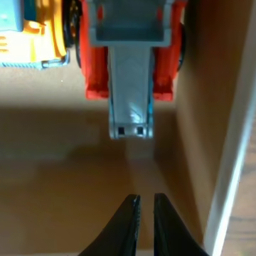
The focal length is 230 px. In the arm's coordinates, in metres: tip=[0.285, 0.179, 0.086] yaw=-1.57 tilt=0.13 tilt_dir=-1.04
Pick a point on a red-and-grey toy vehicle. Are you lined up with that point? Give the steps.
Red-and-grey toy vehicle: pixel (130, 57)
Going straight down, the gripper lands at: (132, 127)
Offset right in the image: about -0.004 m
Offset up in the image: about 0.058 m
Image right, in the arm's axes = (cos(yaw), sin(yaw)) = (cos(-1.57), sin(-1.57)) = (0.001, -1.000)
Image up, in the arm's axes = (-sin(yaw), cos(yaw)) = (1.000, 0.001)
Move = offset right * image right + offset up * image up = -0.004 * (0.001, -1.000) + 0.058 * (1.000, 0.001) = (0.058, 0.004) m
Goal = tip + move = (0.285, 0.179) + (0.058, 0.004) = (0.343, 0.183) m
Length of the move = sqrt(0.058^2 + 0.004^2) = 0.058 m
Lined up (within 0.02 m)? 0.058 >= 0.02, so no
